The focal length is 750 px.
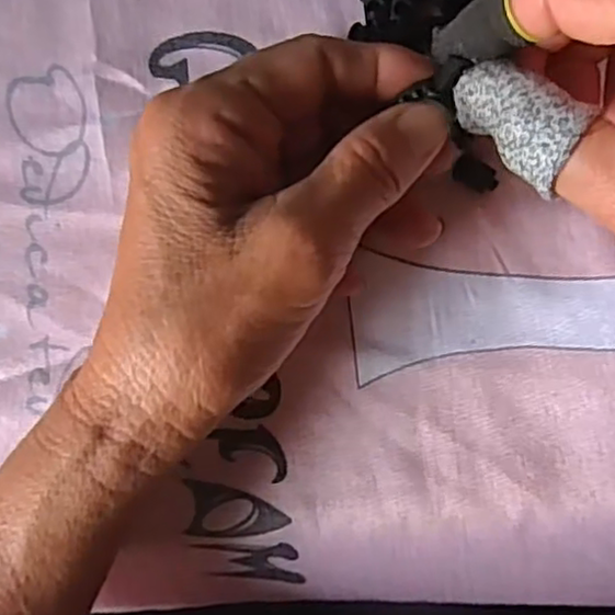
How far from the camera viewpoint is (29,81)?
26.5cm

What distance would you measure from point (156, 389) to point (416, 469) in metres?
0.101

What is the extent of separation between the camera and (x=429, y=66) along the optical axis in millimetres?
211

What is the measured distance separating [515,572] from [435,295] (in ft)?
0.321

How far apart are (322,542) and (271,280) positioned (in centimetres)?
10.9

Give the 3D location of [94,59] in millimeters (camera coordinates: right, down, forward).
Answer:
(-76, -90, 261)

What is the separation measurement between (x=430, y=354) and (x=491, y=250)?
41 mm

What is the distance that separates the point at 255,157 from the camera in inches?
7.83

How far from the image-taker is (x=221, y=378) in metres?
0.187

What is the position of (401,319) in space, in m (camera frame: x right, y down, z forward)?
(0.032, 0.003, 0.252)

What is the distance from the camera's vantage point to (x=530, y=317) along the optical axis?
24.7 centimetres

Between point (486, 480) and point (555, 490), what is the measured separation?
0.022 m

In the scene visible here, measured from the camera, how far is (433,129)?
0.208 meters

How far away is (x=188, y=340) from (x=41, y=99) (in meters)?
0.134

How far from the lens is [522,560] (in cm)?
25.8

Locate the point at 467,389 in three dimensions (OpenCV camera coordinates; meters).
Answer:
(0.053, 0.026, 0.248)

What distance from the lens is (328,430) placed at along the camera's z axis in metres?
0.252

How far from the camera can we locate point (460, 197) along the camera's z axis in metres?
0.251
